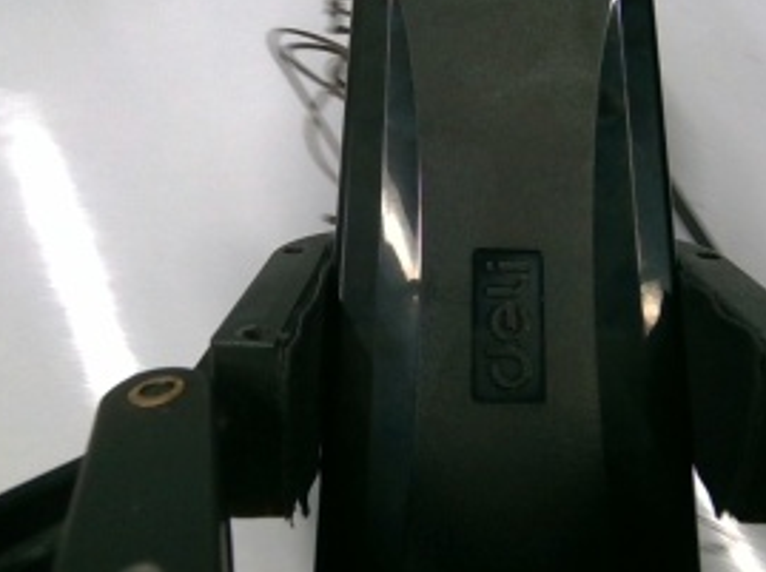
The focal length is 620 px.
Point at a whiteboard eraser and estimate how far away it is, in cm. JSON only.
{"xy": [496, 277], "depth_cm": 7.6}
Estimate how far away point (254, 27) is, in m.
0.131
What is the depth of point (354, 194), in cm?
8.0
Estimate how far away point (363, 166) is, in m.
0.081
